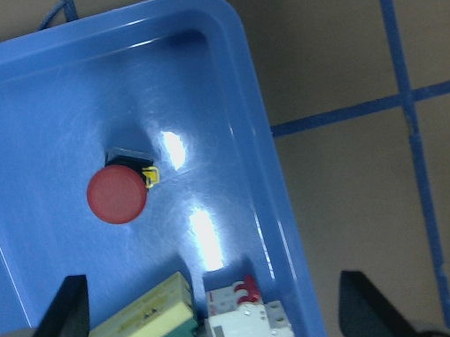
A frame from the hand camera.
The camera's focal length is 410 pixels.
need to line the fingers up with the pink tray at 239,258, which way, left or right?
No pink tray in view, so I can't say.
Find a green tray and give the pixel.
I can't find the green tray in this picture.
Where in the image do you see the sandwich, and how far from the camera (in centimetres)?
This photo doesn't show any sandwich.
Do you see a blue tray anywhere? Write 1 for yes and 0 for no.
1
